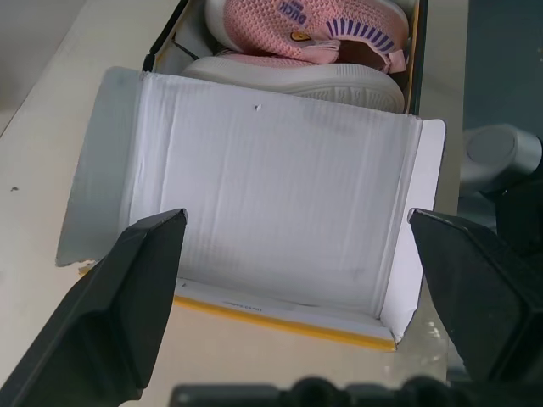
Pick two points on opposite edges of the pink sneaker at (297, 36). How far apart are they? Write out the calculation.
Physical span ≈ 14.3 cm
Endpoints: (214, 36), (407, 36)
Span in pixels = 407 − 214 = 193 px
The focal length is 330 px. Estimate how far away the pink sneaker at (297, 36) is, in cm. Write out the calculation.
Depth = focal length × physical span ÷ span in pixels = 330 × 14.3 ÷ 193 = 24.5 cm
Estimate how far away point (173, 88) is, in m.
0.209
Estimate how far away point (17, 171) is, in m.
0.248
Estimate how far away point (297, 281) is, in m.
0.208
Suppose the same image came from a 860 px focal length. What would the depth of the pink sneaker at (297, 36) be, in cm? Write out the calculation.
Depth = focal length × physical span ÷ span in pixels = 860 × 14.3 ÷ 193 = 63.7 cm
